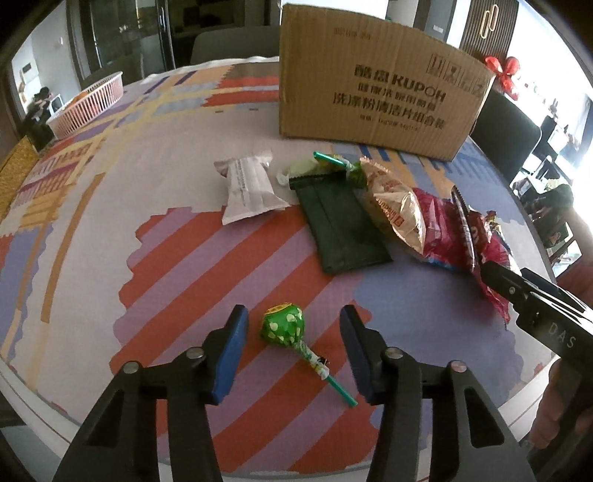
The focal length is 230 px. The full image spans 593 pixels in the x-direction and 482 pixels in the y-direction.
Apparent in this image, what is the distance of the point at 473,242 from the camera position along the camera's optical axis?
0.14 meters

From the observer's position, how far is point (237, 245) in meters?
0.16

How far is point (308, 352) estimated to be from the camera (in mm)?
116

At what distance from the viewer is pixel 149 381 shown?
2.39 inches

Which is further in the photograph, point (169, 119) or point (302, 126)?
point (169, 119)

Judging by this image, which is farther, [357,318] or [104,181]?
[104,181]

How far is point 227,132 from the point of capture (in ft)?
0.77

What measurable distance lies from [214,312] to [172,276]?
42mm

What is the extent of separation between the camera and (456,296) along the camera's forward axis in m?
0.15

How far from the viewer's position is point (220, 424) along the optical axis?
0.324 ft

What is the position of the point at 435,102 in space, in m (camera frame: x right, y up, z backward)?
(0.148, 0.156, -0.165)

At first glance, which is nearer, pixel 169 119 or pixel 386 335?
pixel 386 335

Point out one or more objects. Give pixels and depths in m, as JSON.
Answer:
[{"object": "white wrapped bar", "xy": [250, 184], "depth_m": 0.158}, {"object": "desk", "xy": [178, 155], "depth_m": 0.213}, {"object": "cardboard box", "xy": [374, 92], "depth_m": 0.171}, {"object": "dark green pouch", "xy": [342, 222], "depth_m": 0.165}, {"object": "green lollipop", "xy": [284, 328], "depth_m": 0.111}]

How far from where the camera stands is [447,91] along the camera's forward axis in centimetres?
14.9

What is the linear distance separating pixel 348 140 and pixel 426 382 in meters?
0.24

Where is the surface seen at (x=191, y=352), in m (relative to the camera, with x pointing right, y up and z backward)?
(-0.039, -0.038, -0.074)

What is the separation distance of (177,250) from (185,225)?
0.075 ft

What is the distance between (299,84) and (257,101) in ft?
0.49
